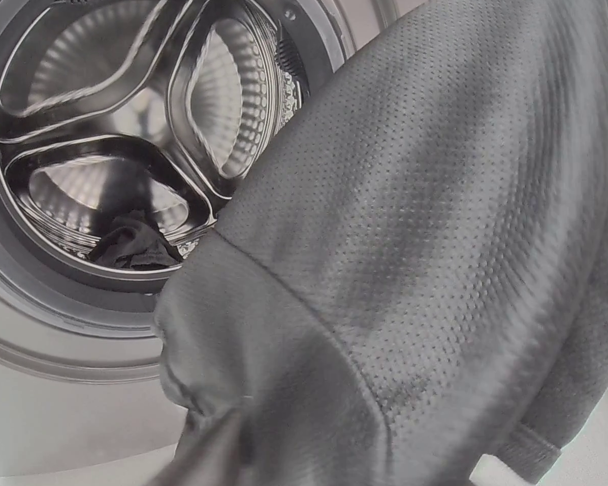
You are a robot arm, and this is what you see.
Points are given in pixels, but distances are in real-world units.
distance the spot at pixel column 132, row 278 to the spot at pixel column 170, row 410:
195 millimetres
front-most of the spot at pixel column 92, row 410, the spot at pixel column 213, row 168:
the spot at pixel column 92, row 410
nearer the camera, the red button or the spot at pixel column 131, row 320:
red button not found
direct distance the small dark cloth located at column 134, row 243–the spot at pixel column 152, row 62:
273 millimetres
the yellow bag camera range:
yellow bag not visible
